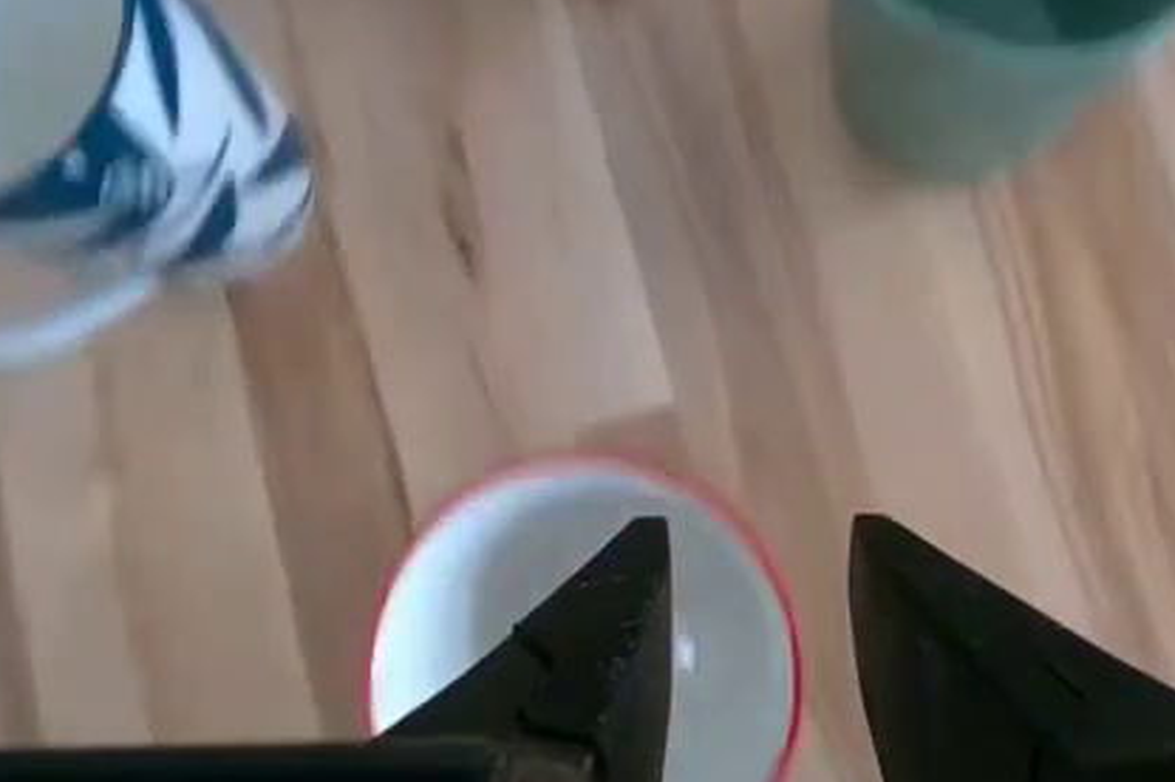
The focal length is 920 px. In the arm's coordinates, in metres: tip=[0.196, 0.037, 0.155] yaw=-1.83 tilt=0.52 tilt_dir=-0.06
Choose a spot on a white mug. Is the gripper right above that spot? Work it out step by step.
White mug: pixel (525, 528)
Spot straight below the gripper: (780, 546)
Gap right in the image ≈ -0.048 m
Gap up in the image ≈ 0.003 m
Image right, in the arm's axes = (cos(yaw), sin(yaw)) = (cos(-1.83), sin(-1.83)) = (-0.256, -0.967)
Image up, in the arm's axes = (-sin(yaw), cos(yaw)) = (0.967, -0.256)
Move = gap right × image right + gap up × image up = -0.048 × (-0.256, -0.967) + 0.003 × (0.967, -0.256) = (0.015, 0.046) m
Goal = tip + move = (0.196, 0.037) + (0.015, 0.046) = (0.211, 0.083) m
Distance to move = √(0.015² + 0.046²) = 0.048 m
Lined up (within 0.02 m)? 0.048 ≥ 0.02, so no
